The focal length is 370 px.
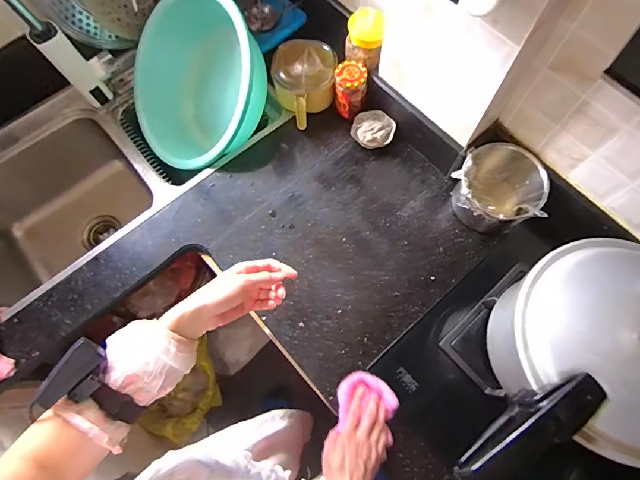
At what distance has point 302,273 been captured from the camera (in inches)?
28.67

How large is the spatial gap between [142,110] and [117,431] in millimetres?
805

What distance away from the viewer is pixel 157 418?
1.133 metres

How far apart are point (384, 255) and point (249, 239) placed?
0.280 m

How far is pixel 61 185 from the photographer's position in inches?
41.81

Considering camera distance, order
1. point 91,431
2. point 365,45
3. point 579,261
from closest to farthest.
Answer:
point 91,431 → point 579,261 → point 365,45

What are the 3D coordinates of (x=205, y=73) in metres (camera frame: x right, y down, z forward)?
(-0.287, -0.419, 0.938)

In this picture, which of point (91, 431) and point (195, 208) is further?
point (195, 208)

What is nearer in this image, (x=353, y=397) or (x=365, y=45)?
(x=353, y=397)

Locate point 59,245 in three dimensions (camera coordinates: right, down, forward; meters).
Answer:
(-0.747, 0.016, 1.092)

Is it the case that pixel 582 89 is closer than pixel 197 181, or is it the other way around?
pixel 582 89

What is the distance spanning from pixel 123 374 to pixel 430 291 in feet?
1.718

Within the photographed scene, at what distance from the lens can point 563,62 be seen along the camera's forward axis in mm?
533

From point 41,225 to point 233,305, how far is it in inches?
33.78

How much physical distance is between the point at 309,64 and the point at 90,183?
0.713 m

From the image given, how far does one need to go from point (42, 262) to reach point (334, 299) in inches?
35.22

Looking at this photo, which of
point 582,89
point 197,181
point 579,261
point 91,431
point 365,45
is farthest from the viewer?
point 197,181

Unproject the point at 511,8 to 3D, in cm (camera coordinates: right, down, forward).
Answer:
(24.2, -29.1, 45.0)

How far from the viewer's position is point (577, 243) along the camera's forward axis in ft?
1.575

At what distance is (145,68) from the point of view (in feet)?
2.982

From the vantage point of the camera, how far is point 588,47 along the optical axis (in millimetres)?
495

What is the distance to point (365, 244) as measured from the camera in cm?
75.3

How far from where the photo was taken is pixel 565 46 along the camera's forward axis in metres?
0.513
